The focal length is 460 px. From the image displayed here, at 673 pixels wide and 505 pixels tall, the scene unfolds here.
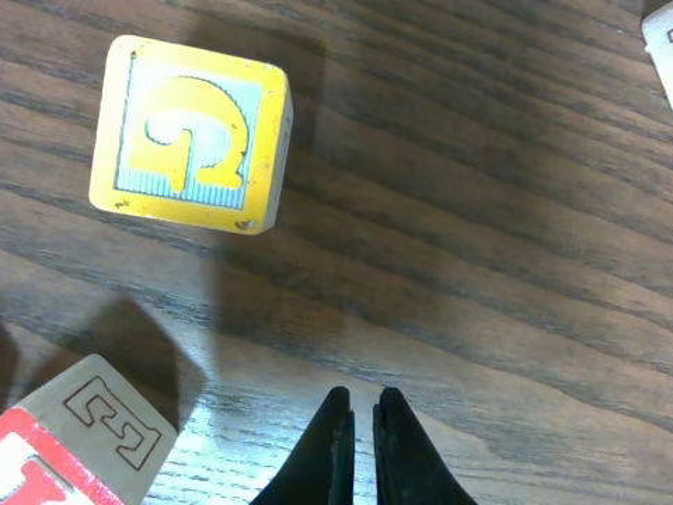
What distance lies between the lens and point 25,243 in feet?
0.360

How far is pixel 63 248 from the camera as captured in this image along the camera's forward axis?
110mm

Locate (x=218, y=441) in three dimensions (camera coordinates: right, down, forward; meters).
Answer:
(-0.030, 0.048, 0.117)

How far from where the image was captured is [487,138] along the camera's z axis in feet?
0.373

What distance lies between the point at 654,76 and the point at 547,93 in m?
0.030

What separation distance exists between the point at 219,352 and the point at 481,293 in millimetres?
69

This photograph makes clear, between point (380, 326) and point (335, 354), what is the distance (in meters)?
0.013

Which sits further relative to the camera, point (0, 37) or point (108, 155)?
point (0, 37)

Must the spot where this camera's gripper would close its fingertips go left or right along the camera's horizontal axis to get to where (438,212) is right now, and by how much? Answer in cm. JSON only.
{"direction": "right", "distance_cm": 2.2}

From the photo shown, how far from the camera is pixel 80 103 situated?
108 mm

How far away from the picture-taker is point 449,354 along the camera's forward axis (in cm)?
11.8

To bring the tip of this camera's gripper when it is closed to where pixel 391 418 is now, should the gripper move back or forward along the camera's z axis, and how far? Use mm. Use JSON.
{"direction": "back", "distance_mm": 17}

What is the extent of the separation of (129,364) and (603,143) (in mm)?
133

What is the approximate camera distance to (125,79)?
0.079m

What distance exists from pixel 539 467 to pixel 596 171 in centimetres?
8.3

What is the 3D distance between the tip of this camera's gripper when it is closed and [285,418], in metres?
0.029

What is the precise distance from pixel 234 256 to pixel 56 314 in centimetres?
4.4

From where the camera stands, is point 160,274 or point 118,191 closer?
point 118,191

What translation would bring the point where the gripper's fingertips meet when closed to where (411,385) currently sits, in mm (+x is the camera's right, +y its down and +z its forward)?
(16, 1, 23)

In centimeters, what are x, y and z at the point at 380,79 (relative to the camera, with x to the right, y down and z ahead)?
(1.1, -4.2, 11.1)

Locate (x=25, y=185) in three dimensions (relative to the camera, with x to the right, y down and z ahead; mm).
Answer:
(-72, -15, 109)

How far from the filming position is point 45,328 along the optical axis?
0.112m

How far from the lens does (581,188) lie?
0.116 meters

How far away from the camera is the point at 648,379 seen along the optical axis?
122mm
